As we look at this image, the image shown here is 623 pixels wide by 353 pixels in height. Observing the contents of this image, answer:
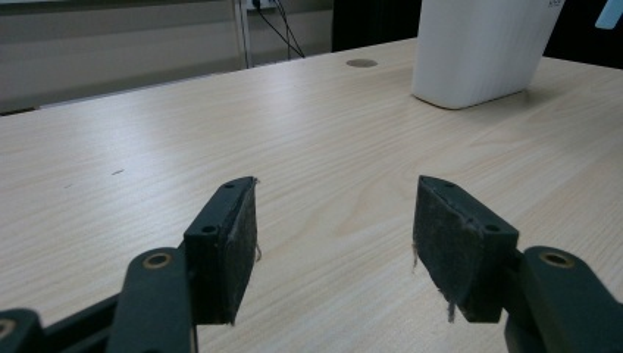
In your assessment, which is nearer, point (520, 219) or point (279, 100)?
point (520, 219)

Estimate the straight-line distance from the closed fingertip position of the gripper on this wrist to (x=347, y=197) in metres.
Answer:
0.101

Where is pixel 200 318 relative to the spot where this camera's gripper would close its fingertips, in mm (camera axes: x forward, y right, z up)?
(-40, -35, -25)

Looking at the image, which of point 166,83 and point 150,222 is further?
point 166,83

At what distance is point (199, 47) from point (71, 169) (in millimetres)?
1429

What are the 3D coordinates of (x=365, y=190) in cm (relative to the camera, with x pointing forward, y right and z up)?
(22.0, 3.7, -0.9)

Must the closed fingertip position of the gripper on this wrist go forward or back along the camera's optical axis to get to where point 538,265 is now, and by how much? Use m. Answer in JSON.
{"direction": "back", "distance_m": 0.051}

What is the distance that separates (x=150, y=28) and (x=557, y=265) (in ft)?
5.307

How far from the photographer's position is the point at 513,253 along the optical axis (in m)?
0.069

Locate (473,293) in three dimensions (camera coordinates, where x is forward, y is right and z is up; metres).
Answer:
(0.073, 0.037, -0.027)

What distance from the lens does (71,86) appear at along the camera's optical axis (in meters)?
1.294

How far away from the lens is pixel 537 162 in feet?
0.814

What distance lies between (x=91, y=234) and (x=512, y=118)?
36.7 centimetres

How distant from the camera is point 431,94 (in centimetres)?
33.6

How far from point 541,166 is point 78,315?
28.9cm

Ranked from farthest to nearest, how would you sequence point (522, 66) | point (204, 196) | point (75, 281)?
point (522, 66), point (204, 196), point (75, 281)

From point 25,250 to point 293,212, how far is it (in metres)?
0.150

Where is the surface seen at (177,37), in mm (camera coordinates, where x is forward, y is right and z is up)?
(1421, -604, 623)

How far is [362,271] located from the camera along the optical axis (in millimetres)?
163

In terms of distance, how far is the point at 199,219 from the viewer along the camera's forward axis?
0.075 meters

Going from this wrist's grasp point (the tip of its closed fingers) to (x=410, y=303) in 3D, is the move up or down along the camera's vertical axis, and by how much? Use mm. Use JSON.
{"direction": "down", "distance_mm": 51}

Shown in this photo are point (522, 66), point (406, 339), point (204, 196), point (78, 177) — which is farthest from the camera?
point (522, 66)

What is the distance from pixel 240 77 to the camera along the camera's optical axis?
443 mm

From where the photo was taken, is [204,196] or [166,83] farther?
[166,83]

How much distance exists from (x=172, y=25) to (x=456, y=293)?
1.617m

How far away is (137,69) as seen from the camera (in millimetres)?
1398

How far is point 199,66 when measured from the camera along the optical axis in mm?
1538
